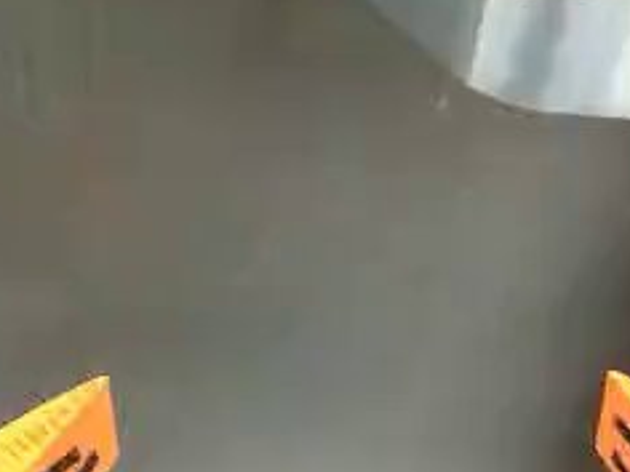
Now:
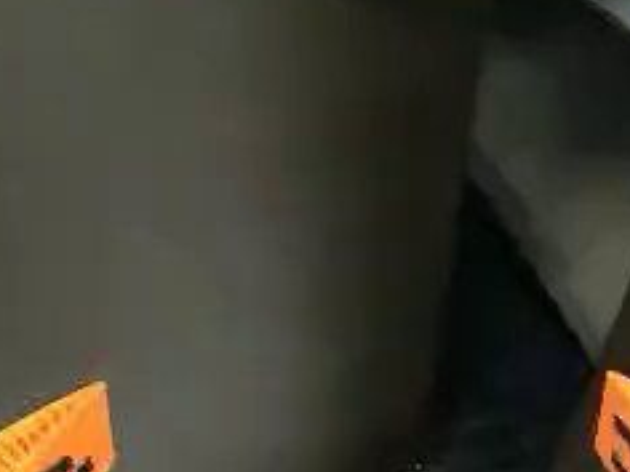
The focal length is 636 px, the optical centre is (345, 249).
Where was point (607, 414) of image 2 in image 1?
on the gripper
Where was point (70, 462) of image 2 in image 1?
on the gripper
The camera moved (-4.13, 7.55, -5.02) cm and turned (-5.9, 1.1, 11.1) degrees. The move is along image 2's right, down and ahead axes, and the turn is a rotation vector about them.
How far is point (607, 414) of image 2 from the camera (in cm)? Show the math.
Same point in image 1: it moves with the camera, so can't triangulate
Estimated depth ≈ 18.1 cm
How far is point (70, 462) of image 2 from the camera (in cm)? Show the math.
Same point in image 1: it moves with the camera, so can't triangulate
Estimated depth ≈ 16.1 cm
